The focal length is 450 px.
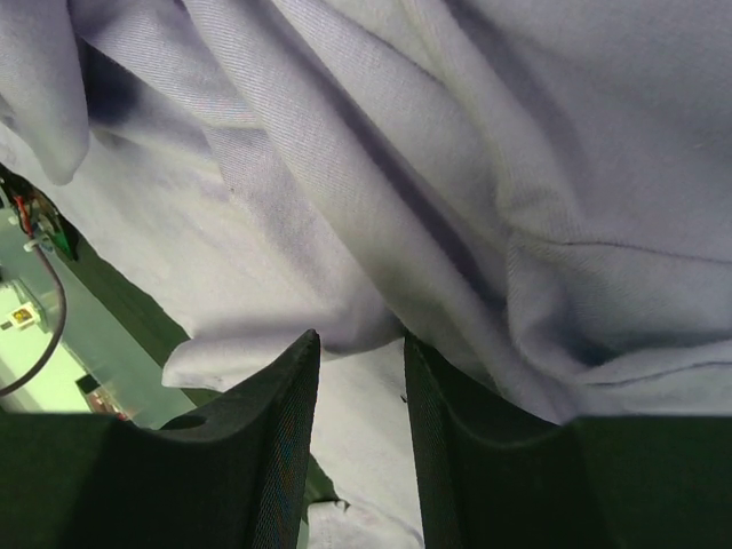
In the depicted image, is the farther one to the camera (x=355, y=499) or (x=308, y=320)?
(x=355, y=499)

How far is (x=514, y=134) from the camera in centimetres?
8.6

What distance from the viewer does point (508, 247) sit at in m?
0.10

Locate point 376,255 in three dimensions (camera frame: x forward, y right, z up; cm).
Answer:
(12.6, 0.3, 0.7)

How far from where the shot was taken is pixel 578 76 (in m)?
0.08

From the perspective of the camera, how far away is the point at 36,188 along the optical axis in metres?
0.34

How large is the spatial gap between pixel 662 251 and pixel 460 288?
4.8 cm

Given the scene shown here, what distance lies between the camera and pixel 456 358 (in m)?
0.13

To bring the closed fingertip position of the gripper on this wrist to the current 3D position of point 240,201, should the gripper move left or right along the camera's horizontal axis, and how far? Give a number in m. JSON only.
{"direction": "left", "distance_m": 0.041}

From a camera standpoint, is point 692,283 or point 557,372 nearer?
point 692,283

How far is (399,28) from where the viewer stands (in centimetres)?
9.4

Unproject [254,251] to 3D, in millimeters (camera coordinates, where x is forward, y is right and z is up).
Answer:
(180, -45, 11)

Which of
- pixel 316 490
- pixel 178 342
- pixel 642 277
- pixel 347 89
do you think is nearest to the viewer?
pixel 642 277

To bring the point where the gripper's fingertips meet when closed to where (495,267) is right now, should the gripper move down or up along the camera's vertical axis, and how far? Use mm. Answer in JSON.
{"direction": "up", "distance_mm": 22}

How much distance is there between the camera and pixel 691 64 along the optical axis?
2.72 inches

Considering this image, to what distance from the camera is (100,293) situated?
1.277ft

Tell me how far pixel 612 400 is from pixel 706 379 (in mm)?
25

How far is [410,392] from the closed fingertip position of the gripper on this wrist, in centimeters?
2.7

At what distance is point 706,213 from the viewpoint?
7.8 cm

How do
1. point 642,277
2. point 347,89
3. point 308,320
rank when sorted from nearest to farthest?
point 642,277
point 347,89
point 308,320

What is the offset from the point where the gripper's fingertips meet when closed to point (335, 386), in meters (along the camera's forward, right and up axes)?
(0.048, -0.012, -0.027)

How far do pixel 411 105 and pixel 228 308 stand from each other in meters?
0.15

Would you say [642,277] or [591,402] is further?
[591,402]

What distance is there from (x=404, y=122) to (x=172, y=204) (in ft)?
0.46

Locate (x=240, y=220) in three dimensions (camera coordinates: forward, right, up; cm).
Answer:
(17.6, -4.9, 2.3)

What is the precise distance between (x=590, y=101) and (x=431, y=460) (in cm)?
7.3

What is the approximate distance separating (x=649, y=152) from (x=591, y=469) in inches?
2.67
